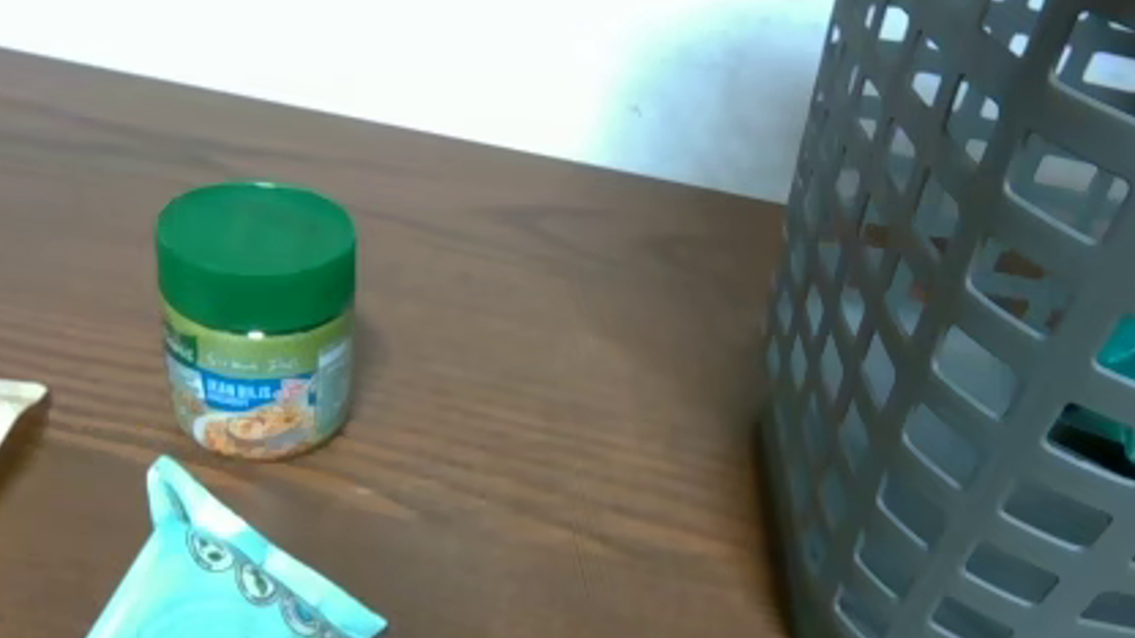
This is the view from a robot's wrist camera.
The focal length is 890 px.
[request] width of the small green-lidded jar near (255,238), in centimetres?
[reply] 6.1 centimetres
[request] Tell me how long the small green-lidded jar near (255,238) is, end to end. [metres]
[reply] 0.099 metres
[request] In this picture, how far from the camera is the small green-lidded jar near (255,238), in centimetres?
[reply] 29.7 centimetres
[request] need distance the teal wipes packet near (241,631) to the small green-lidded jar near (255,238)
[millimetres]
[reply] 136 millimetres
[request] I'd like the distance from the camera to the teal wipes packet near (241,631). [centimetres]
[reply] 22.4 centimetres
